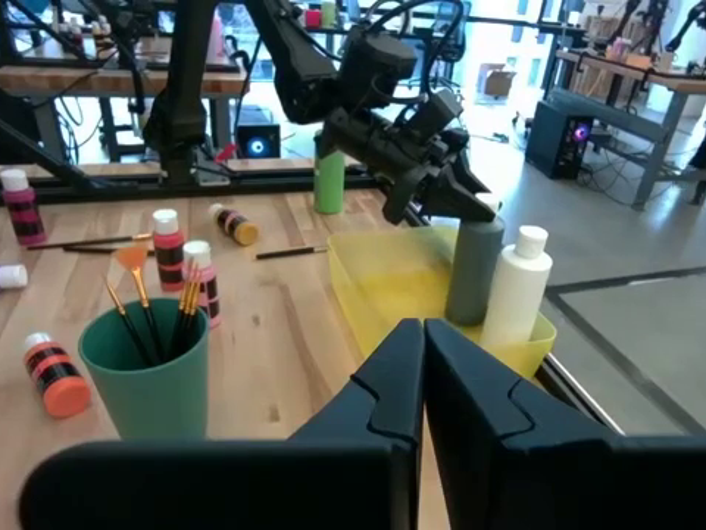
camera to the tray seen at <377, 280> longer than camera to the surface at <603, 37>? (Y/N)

N.

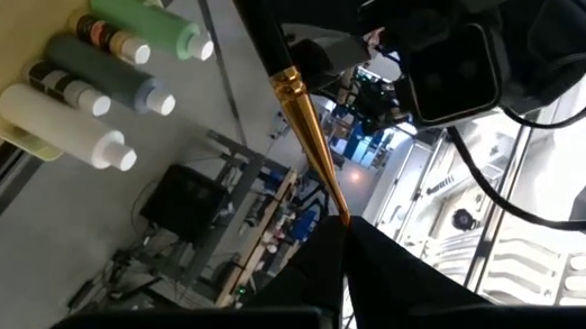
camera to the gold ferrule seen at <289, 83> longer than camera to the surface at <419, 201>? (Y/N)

N.

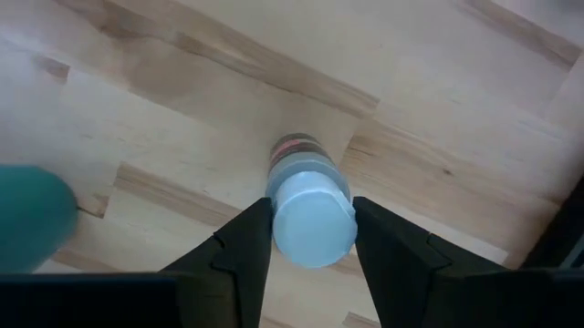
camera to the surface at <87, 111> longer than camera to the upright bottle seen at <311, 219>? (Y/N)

Y.

